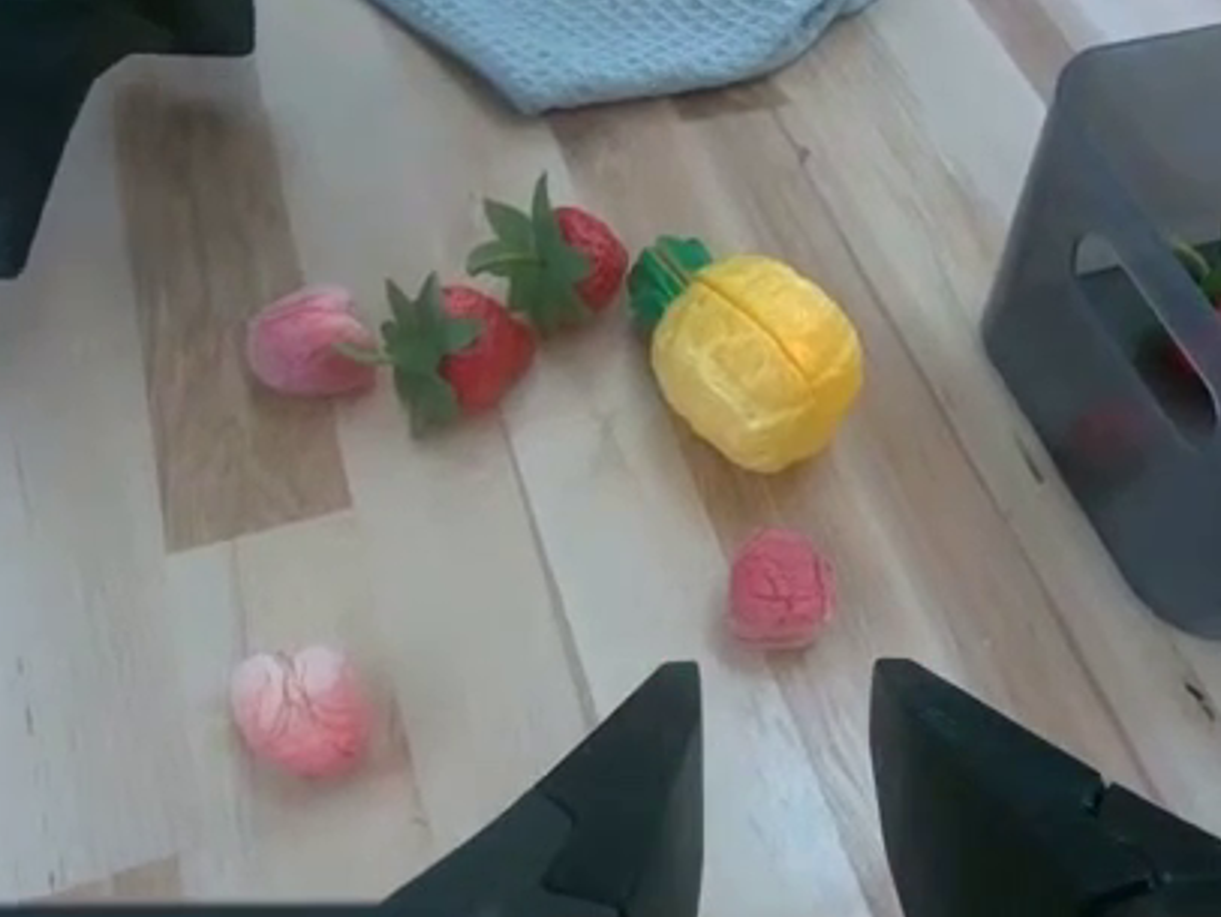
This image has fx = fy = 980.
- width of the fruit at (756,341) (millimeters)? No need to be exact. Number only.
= 46
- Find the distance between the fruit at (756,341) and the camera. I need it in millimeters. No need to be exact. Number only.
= 236
